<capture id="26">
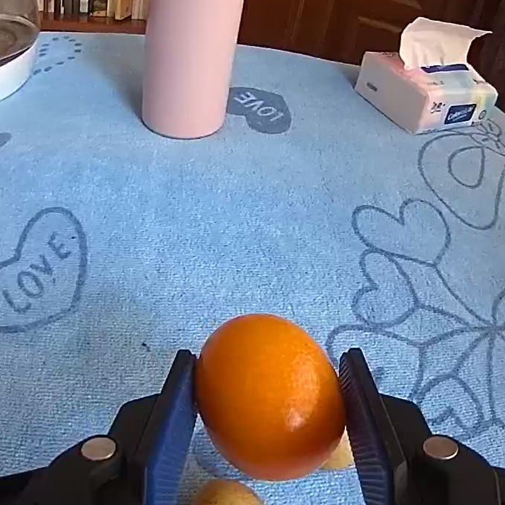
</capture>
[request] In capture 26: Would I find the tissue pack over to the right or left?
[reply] right
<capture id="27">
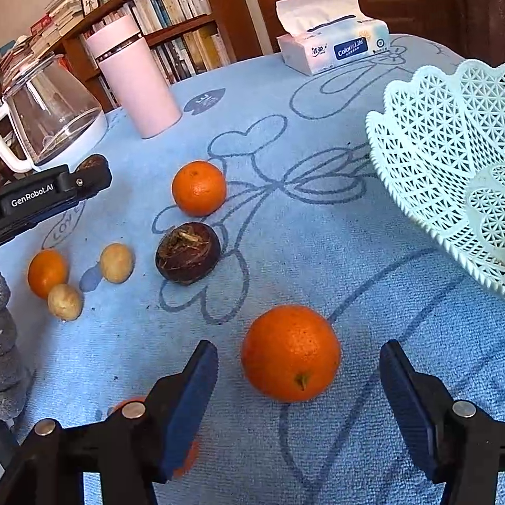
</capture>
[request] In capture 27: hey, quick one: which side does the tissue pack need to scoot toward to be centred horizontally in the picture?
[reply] left
